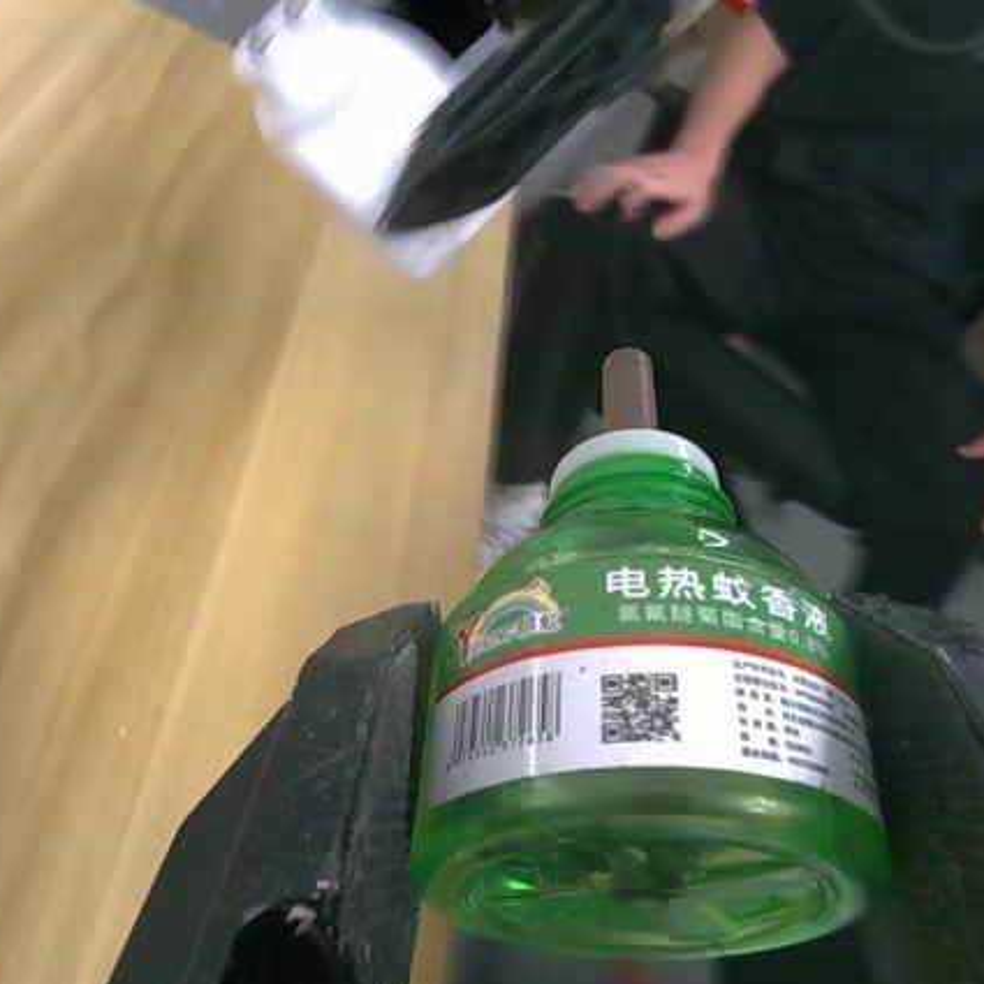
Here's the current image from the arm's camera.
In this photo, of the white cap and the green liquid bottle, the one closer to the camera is the green liquid bottle.
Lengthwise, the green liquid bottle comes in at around 56mm.
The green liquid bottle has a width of 37mm.
